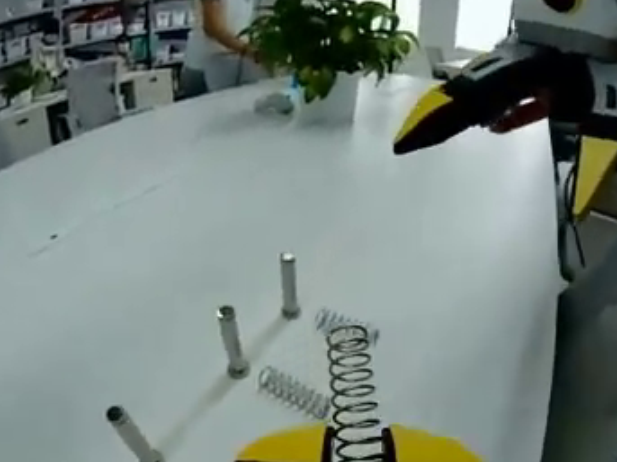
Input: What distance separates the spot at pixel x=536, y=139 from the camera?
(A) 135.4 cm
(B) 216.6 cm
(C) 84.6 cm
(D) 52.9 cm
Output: (C)
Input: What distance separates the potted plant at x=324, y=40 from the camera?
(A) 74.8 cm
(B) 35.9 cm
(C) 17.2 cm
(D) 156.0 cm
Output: (A)
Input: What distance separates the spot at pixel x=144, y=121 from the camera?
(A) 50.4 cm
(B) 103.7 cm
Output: (B)
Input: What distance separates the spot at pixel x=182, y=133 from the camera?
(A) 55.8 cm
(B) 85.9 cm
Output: (B)
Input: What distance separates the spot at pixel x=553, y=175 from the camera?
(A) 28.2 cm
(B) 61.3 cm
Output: (B)
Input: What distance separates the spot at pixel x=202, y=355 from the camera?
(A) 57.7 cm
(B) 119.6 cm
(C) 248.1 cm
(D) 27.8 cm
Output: (D)
